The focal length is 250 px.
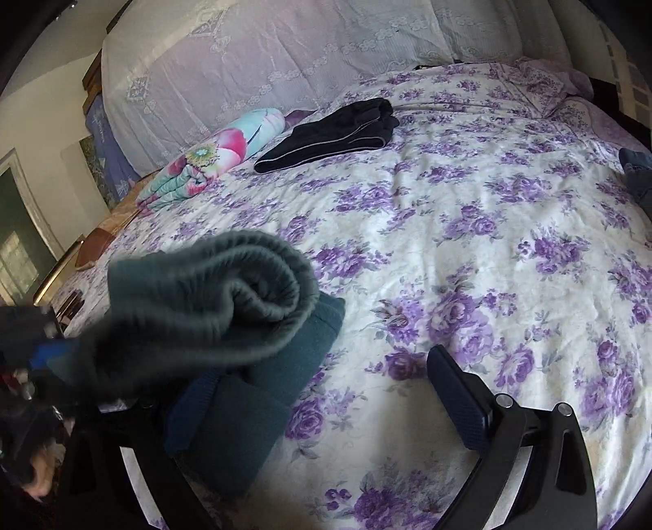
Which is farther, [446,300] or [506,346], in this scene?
[446,300]

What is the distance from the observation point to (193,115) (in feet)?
2.49

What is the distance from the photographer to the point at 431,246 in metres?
0.16

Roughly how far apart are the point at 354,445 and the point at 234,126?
0.77 m

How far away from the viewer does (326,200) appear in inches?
10.17

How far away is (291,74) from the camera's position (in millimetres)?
618

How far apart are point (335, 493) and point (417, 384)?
0.203 feet

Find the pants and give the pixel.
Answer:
(228, 309)

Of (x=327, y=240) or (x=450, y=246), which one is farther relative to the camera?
(x=327, y=240)

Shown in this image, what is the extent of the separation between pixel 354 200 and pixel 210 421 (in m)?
0.23

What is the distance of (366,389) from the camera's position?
0.11 m

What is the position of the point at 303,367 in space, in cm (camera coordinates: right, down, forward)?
(-1.1, 4.1, 11.1)

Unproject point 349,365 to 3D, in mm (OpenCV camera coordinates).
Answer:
(11, 43, 120)

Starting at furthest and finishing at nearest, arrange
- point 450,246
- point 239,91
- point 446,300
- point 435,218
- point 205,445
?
point 239,91, point 435,218, point 450,246, point 446,300, point 205,445

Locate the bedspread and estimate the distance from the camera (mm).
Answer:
[468, 245], 151 mm

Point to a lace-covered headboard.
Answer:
[285, 61]

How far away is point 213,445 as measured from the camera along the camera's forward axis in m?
0.08

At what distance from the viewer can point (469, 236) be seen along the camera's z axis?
6.20 inches

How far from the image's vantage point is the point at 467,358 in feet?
0.33

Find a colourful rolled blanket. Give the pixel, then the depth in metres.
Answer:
(211,155), 0.507 metres

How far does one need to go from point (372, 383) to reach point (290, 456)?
52 mm
